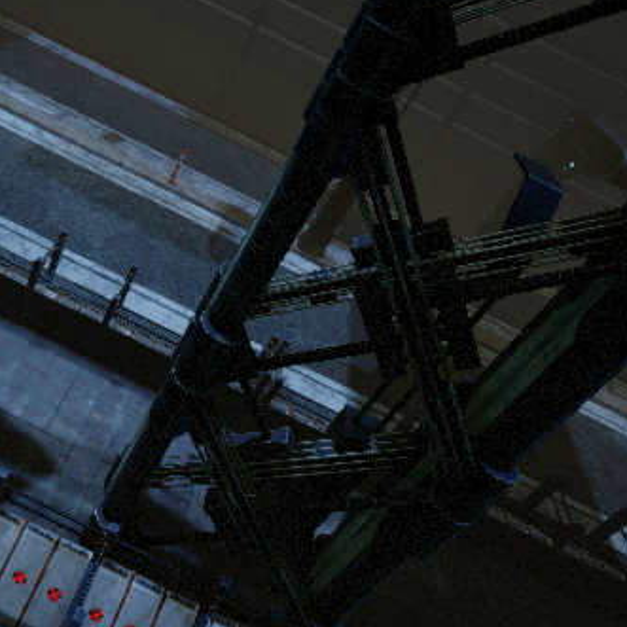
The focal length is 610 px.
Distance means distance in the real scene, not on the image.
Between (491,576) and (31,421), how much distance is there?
276 inches

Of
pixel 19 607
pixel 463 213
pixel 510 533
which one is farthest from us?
pixel 463 213

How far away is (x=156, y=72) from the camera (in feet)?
54.7

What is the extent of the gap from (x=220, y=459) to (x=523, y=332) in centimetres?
302

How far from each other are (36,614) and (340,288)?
429 centimetres

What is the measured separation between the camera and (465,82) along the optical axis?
53.6ft

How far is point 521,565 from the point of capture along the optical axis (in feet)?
34.6

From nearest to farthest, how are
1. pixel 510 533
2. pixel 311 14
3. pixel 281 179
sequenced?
pixel 281 179, pixel 510 533, pixel 311 14

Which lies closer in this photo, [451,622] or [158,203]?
[451,622]

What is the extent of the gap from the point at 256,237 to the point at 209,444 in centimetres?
226

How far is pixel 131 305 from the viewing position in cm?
1015

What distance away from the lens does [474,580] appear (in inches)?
394

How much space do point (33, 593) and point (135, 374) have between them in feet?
11.3

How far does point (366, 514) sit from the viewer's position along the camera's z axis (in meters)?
7.20

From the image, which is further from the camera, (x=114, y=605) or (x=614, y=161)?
(x=614, y=161)

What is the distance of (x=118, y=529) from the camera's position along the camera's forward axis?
6.11 metres

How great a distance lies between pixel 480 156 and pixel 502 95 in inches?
70.0

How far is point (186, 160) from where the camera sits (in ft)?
48.4

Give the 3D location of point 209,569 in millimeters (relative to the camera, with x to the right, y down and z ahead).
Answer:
(-1329, 2985, 7829)

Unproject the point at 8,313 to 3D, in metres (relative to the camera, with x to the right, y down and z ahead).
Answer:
(-4.55, 0.01, 8.54)

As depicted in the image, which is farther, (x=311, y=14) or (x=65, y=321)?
(x=311, y=14)

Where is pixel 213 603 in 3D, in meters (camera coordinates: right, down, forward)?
(-1.05, 2.76, 6.45)

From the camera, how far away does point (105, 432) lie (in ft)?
27.1
